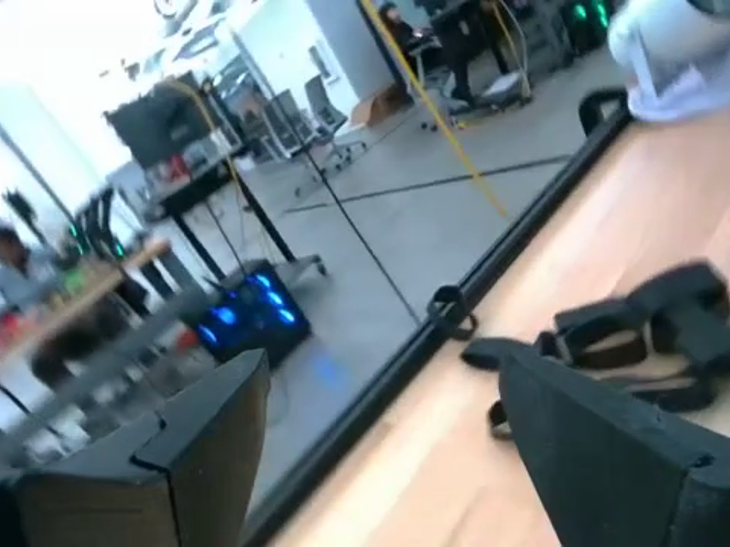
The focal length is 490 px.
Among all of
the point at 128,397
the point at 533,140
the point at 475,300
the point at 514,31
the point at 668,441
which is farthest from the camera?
the point at 514,31

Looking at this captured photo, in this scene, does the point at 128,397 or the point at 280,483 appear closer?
the point at 280,483

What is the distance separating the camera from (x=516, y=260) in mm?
490

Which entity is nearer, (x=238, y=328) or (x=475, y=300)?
(x=475, y=300)

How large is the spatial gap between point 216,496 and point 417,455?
0.939 feet

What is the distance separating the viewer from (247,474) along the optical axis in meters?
0.089

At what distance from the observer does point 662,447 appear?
0.065 m

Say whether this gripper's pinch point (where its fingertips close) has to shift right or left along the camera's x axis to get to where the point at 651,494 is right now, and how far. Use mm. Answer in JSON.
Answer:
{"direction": "right", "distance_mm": 32}

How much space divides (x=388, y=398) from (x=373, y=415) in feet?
0.061

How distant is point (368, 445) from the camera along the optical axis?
37.1 centimetres

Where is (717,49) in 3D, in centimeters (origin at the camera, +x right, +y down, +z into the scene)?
(36.6, -23.4, 53.0)

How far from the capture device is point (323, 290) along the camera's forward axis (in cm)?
300.3

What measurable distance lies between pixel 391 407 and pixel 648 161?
0.371m

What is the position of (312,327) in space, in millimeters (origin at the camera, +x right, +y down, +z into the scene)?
(-288, 293, 2661)

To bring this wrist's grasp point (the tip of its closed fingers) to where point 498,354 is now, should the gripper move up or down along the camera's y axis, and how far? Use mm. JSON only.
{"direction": "down", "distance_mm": 39}

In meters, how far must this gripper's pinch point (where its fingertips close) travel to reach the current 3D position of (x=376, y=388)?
0.300

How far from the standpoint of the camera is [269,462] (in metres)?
1.841

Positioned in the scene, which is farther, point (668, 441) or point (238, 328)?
point (238, 328)

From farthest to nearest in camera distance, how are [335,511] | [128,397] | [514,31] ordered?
1. [514,31]
2. [128,397]
3. [335,511]

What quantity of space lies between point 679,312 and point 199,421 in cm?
29.9

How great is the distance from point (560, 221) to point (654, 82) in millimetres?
223

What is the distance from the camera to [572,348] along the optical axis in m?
0.331

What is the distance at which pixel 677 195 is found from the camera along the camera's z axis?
0.445m

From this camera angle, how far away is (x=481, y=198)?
9.784 feet

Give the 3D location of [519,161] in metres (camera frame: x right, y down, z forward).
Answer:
(0.968, -0.705, 3.163)

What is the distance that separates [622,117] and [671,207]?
9.20 inches

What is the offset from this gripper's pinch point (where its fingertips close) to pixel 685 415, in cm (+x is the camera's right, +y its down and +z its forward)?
(16.5, 5.6, 15.8)
